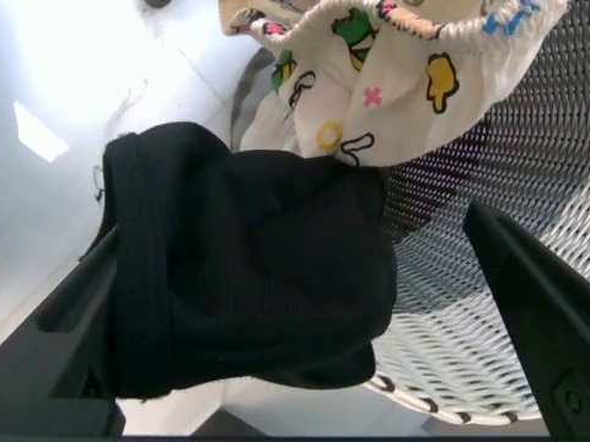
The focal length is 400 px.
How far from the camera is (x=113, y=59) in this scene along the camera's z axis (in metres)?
0.569

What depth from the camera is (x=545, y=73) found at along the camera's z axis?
23.82 inches

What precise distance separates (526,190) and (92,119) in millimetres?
659

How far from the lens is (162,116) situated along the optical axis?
61.9 centimetres

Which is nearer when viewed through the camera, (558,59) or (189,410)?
(558,59)

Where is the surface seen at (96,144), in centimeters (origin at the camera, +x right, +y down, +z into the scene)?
(-30.1, -11.7, 59.3)

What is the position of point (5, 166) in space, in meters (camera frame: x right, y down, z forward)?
(-0.411, -0.078, 0.547)

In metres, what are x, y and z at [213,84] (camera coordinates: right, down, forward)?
(-0.131, -0.220, 0.634)

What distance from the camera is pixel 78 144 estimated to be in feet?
1.908

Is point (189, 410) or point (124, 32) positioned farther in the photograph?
point (189, 410)

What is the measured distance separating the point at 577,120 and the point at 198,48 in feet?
1.913

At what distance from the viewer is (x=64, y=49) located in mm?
540

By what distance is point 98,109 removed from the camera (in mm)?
580

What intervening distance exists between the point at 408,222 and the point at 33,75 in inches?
23.68

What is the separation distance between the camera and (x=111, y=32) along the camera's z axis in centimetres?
55.7

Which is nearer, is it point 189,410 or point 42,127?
point 42,127

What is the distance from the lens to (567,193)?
562 millimetres

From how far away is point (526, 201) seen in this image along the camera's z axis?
59.2cm

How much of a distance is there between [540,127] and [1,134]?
80.8 cm

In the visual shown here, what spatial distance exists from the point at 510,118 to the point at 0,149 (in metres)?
0.792

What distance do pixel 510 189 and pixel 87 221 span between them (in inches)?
26.11
